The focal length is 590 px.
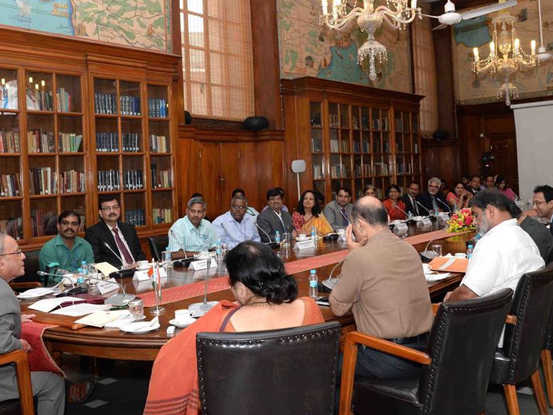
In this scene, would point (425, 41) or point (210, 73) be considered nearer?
point (210, 73)

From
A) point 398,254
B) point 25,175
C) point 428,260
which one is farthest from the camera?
point 25,175

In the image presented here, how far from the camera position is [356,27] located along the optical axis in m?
11.0

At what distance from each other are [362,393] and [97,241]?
324 cm

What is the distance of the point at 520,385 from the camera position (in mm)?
3957

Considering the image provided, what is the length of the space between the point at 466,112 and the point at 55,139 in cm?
1032

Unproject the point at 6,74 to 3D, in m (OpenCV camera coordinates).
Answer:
(-2.59, -1.27, 5.49)

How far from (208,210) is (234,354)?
647cm

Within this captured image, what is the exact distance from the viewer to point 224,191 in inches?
339

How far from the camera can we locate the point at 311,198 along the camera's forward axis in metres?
7.12

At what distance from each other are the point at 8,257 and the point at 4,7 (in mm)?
3982

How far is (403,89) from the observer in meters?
12.5

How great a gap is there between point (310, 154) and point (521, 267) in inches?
241

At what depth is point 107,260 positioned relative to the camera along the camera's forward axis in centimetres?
519

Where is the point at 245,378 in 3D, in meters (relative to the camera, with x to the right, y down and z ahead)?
(-0.10, 0.56, 1.93)

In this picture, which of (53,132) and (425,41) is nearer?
(53,132)

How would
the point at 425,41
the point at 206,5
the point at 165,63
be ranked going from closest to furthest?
the point at 165,63
the point at 206,5
the point at 425,41

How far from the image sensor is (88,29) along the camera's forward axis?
644 centimetres

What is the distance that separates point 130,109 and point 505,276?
183 inches

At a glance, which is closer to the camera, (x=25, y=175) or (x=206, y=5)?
(x=25, y=175)

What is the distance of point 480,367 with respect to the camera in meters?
2.55

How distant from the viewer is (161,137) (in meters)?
6.91

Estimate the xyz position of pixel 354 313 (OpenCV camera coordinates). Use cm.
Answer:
(38, 51, 284)
